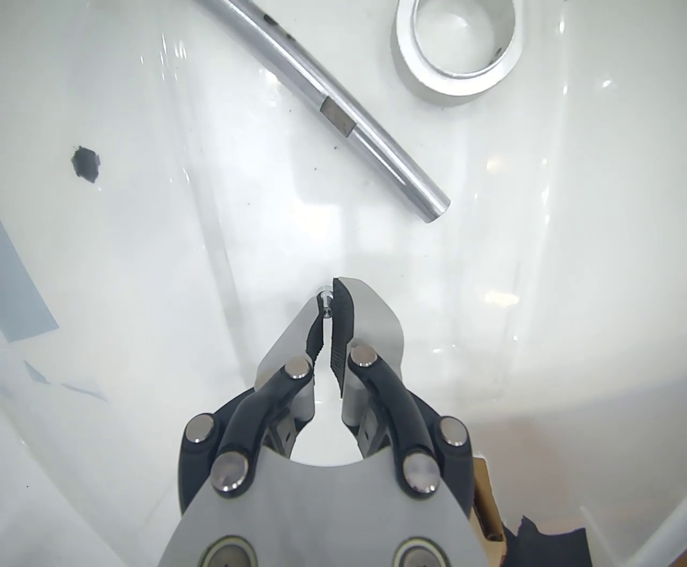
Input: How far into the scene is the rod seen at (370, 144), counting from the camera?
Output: I'd say 0.112 meters.
